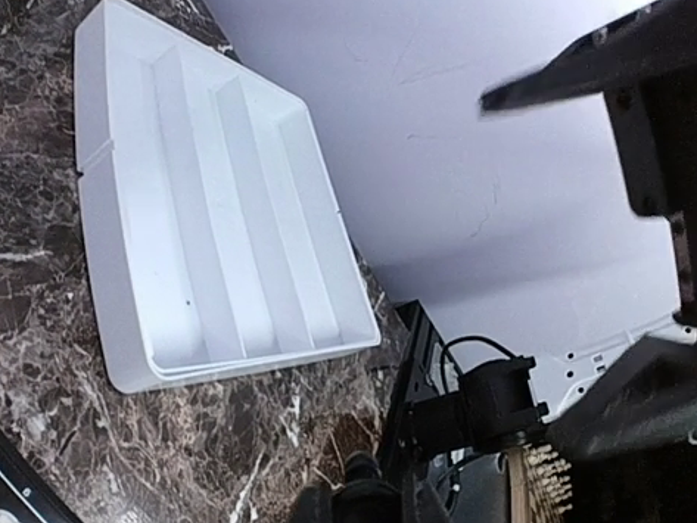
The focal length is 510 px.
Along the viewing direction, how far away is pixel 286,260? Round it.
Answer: 41 cm, roughly.
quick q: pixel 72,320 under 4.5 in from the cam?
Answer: No.
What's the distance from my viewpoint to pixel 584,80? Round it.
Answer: Depth: 11 cm.
